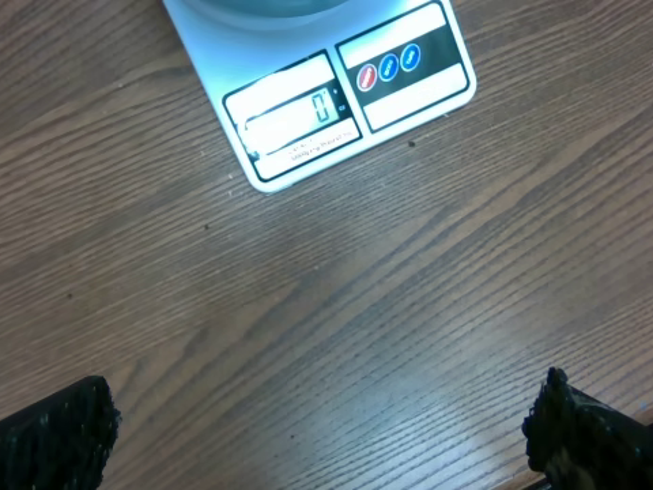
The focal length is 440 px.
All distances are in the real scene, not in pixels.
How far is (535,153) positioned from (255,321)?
21.5 centimetres

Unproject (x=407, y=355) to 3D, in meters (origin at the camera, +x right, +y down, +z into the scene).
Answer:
(0.054, 0.075, 0.296)

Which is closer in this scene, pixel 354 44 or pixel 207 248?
pixel 354 44

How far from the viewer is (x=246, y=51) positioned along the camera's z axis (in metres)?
0.254

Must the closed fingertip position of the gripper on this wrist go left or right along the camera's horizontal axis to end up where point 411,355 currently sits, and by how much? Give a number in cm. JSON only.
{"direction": "right", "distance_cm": 5.7}

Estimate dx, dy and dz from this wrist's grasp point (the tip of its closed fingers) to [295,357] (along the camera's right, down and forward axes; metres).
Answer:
(-0.020, 0.041, 0.199)

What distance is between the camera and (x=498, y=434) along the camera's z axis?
0.304m

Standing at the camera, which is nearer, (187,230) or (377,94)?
(377,94)

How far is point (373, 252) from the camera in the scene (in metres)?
0.290

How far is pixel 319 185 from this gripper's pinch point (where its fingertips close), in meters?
0.203

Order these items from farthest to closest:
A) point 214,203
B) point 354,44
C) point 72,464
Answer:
1. point 214,203
2. point 354,44
3. point 72,464

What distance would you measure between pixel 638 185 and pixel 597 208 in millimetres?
32

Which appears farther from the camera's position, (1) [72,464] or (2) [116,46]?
(2) [116,46]

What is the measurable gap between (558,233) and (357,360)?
0.522ft

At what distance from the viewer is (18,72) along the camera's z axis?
10.72 inches

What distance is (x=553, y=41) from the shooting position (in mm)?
282

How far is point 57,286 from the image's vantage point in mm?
284

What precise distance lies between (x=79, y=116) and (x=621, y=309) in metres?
0.378

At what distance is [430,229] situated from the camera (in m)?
0.290

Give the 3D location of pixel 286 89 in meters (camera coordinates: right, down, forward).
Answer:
(-0.023, -0.091, 0.259)

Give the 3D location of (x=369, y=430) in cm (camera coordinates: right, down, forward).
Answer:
(2.9, 12.7, 30.0)

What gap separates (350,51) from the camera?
0.258m

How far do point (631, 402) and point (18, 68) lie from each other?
1.515 ft

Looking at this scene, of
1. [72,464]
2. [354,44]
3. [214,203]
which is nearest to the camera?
[72,464]

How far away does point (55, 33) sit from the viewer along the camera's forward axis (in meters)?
0.271

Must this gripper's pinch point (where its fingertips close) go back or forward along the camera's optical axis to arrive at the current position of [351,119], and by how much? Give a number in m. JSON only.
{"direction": "forward", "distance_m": 0.171}

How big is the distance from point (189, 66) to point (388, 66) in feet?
0.403
